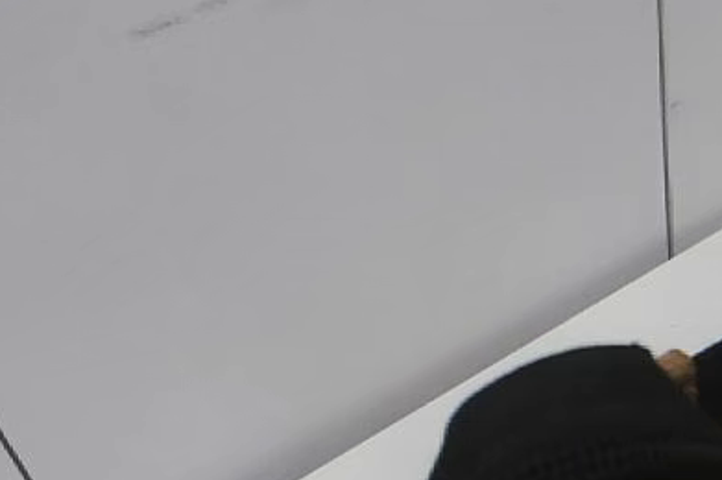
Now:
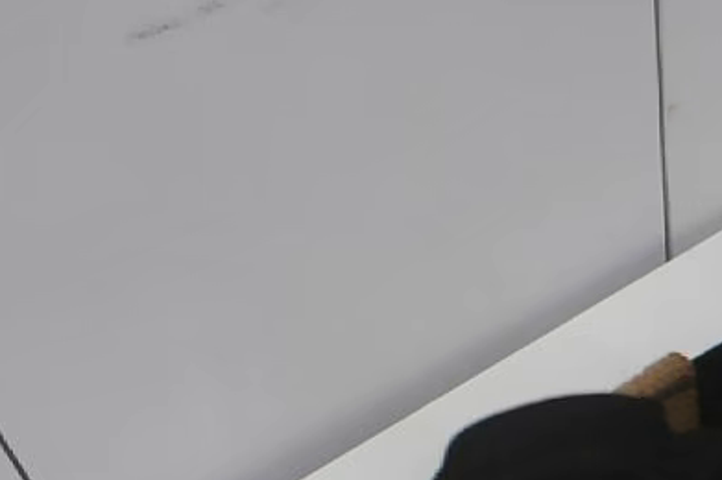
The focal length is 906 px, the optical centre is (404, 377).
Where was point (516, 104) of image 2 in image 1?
[517, 101]
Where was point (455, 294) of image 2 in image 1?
[456, 292]
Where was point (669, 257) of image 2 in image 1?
[672, 254]
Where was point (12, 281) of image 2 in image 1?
[11, 278]
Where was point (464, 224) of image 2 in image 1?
[465, 222]
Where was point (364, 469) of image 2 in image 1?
[365, 468]
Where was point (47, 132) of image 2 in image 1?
[46, 128]
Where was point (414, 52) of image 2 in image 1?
[415, 49]
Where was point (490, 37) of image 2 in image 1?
[491, 34]
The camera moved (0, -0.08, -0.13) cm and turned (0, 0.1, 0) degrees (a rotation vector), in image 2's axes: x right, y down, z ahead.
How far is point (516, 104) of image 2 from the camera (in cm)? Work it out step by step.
Same point in image 1: (517, 101)
Lens distortion: small
With the camera's turn undone = (517, 101) rotated by (0, -0.1, 0) degrees = (515, 101)
Shift in y = 101 − 104 = -3 px, too small to triangulate
Depth ≈ 47.8 cm
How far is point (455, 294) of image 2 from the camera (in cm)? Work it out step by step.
Same point in image 1: (456, 292)
Lens distortion: small
With the camera's turn undone = (456, 292) rotated by (0, -0.1, 0) degrees = (454, 292)
Shift in y = 292 − 294 = -2 px, too small to triangulate
Depth ≈ 51.0 cm
